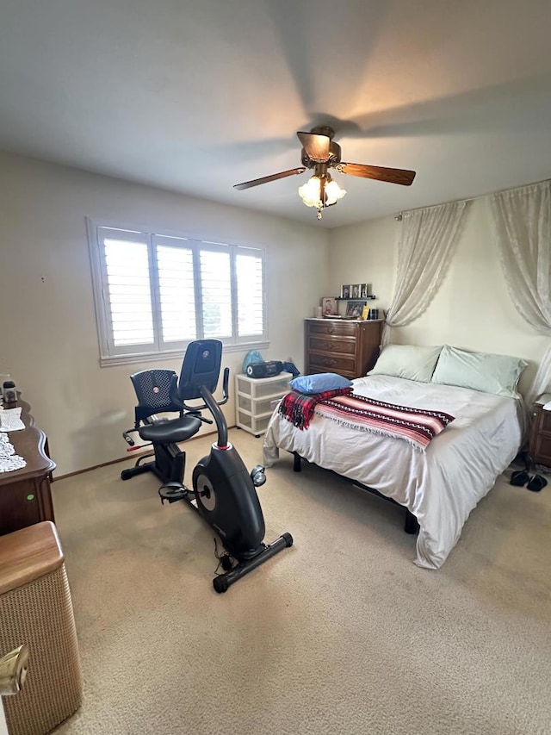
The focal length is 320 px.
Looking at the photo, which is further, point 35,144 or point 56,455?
point 56,455

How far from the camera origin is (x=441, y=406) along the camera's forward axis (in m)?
2.66

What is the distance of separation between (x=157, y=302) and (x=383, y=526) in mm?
2746

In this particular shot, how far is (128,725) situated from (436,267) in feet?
13.7

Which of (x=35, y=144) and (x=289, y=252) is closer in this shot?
(x=35, y=144)

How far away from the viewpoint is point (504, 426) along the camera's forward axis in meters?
2.59

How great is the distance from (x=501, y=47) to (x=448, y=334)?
2.70 metres

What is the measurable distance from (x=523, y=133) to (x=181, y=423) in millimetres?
3085

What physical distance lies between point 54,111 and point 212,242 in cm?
177

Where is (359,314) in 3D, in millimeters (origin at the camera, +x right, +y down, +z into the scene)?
(1140, -725, 4406)

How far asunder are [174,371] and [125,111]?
6.42ft

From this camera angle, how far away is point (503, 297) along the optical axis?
3.26 meters

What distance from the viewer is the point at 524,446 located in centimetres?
309

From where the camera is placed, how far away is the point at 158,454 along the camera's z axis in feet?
9.15

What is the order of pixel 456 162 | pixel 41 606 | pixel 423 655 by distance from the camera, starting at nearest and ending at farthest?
1. pixel 41 606
2. pixel 423 655
3. pixel 456 162

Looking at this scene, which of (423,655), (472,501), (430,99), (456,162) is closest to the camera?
(423,655)

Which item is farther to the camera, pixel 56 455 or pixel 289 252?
pixel 289 252

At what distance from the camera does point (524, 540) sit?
2.06m

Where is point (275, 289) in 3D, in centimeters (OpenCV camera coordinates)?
(-1, -101, 420)

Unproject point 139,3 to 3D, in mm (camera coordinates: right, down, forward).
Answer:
(-506, -1351, 1203)

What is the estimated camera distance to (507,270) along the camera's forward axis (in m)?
3.16

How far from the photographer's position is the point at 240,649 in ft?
4.62

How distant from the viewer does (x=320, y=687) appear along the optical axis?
1.27 metres
